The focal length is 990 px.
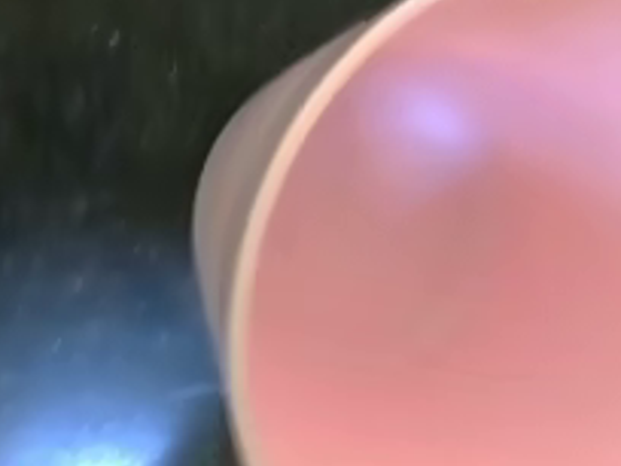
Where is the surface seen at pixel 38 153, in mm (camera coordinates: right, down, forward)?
(-47, -14, 167)

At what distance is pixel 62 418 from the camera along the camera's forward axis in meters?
0.174

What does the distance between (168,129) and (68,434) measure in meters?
0.058

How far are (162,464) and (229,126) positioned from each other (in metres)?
0.063

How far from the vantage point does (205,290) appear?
0.170 meters

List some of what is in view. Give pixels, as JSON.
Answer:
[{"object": "pink cup", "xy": [610, 309]}]

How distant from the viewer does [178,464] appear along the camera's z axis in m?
0.182

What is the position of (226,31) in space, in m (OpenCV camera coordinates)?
(-0.015, -0.036, 0.175)

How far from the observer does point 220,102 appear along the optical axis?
17.6 centimetres

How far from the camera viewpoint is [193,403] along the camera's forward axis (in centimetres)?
18.2

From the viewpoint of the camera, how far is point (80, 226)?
6.73 inches

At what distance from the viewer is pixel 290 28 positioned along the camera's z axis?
0.587ft

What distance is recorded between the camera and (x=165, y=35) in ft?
0.563
